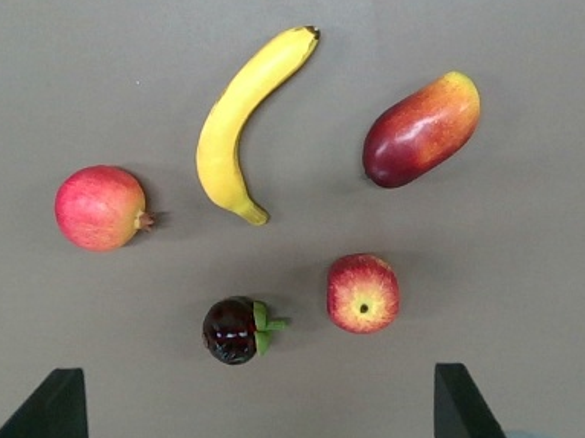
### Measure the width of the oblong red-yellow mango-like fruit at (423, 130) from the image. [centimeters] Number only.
6

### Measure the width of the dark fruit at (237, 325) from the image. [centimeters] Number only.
7

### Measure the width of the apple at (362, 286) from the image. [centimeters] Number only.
6

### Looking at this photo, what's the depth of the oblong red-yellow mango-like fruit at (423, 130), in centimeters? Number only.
49

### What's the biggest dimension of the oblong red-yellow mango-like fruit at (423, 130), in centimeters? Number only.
11

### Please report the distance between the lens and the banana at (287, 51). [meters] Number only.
0.51

